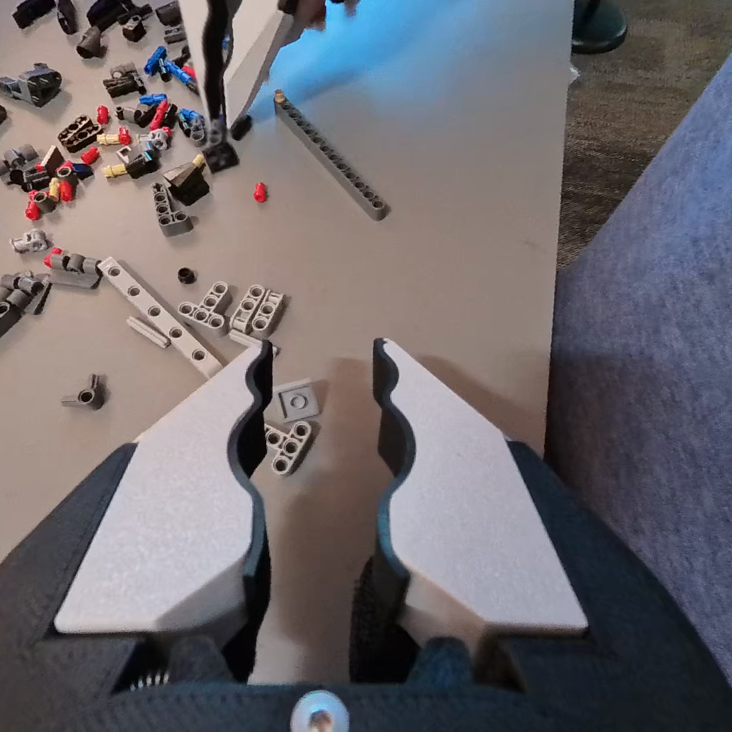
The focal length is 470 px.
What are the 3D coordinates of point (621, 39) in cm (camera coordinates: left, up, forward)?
(-74.6, 96.6, 156.5)

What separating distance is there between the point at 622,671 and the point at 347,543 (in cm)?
12.5

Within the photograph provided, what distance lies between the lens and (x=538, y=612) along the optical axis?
6.4 centimetres

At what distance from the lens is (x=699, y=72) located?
1548mm

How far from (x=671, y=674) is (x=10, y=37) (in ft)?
1.48

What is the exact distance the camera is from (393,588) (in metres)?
0.07

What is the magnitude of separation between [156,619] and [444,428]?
0.06m

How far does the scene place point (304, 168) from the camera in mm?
262

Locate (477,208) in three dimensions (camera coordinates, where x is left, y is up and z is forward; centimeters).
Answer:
(-5.4, 7.8, 25.2)

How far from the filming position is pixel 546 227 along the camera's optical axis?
247 millimetres

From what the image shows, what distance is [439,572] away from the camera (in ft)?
0.22

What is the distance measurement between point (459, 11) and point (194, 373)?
0.29m

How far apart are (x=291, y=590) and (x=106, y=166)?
23.5 cm

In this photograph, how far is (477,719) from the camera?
4.8 cm

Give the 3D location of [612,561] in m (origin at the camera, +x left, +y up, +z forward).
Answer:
(-0.036, -0.029, 0.072)

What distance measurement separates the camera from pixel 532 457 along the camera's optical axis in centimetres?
9.2

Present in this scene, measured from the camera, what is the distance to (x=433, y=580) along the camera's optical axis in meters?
0.07
